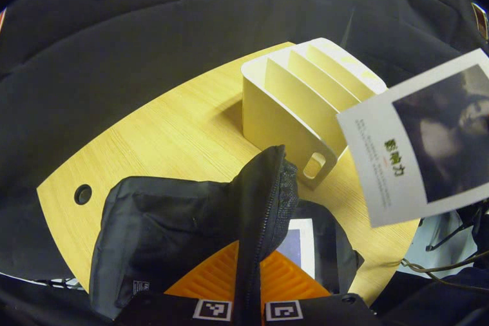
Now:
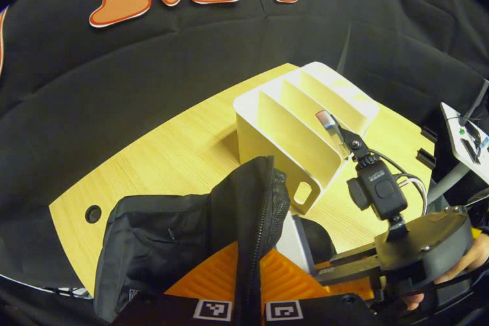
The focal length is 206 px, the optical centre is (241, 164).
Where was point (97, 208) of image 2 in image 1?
[87, 187]
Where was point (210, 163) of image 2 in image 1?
[211, 135]
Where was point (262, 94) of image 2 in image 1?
[270, 61]
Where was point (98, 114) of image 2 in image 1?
[92, 84]
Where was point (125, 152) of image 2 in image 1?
[119, 127]
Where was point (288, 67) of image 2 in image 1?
[291, 44]
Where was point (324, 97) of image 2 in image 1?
[333, 70]
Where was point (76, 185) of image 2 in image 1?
[65, 164]
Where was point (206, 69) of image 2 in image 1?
[207, 41]
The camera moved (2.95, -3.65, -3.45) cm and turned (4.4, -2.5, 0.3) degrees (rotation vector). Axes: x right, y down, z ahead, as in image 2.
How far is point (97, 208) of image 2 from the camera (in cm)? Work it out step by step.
Same point in image 1: (87, 187)
Lens distortion: too large to triangulate
Estimated depth: about 44.2 cm
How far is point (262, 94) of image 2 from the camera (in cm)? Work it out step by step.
Same point in image 1: (270, 61)
Lens distortion: too large to triangulate
Estimated depth: about 42.6 cm
